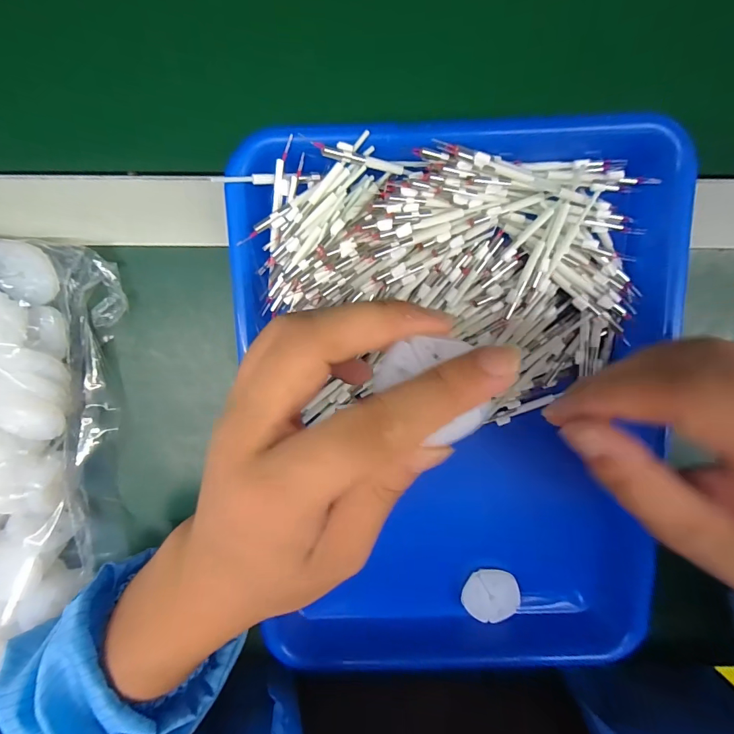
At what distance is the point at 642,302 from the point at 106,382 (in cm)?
32.9

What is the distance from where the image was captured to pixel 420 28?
68.0 centimetres

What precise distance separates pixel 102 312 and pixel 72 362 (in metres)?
0.03

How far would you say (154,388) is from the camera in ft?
0.83

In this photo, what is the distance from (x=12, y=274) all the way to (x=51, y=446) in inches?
4.04

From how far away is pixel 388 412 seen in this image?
0.12 m

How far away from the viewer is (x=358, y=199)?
0.21 metres

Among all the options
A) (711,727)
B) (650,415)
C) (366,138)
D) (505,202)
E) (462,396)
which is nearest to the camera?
(462,396)

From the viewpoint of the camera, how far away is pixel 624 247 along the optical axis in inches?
9.48

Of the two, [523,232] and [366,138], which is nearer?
[366,138]

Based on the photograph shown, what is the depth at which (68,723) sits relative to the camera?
0.586ft

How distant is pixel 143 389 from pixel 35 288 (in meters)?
0.08

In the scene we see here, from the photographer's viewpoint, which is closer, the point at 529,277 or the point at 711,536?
the point at 711,536

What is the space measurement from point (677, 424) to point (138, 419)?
282 millimetres

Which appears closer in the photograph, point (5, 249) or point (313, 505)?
point (313, 505)

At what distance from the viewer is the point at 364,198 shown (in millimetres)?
208

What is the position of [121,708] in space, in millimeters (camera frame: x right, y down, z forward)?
(-116, 160, 180)

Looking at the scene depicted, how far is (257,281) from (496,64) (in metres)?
0.73

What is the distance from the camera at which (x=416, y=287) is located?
0.22 meters

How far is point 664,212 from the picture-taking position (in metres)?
0.22

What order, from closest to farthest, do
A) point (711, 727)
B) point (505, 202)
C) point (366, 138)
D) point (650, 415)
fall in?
point (650, 415)
point (366, 138)
point (505, 202)
point (711, 727)

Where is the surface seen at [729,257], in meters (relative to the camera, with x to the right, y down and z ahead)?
(0.220, -0.067, 0.249)

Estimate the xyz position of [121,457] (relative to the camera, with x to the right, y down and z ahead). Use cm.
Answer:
(-16.2, 5.9, 25.1)
